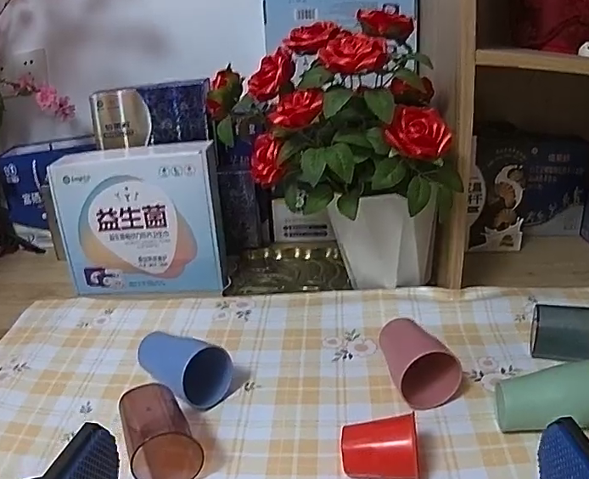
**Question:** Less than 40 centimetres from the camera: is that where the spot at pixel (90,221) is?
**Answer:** no

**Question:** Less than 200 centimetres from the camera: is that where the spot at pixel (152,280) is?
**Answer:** yes

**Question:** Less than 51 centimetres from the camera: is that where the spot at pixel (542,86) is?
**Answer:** no

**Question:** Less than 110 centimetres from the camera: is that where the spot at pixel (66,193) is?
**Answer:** yes

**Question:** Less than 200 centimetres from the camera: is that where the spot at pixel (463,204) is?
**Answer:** yes

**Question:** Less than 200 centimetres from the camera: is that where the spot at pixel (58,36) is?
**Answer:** yes

